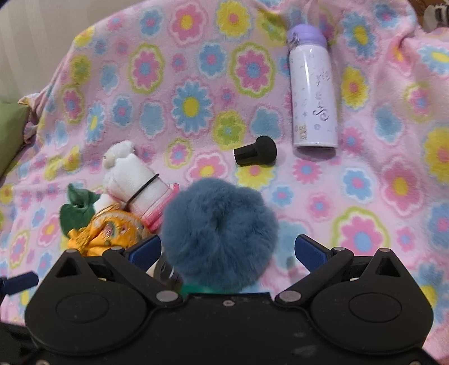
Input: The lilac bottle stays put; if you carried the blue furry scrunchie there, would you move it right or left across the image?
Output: Right.
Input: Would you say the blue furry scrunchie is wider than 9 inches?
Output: Nope.
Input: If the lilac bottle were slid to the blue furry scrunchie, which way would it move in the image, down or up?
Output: Down.
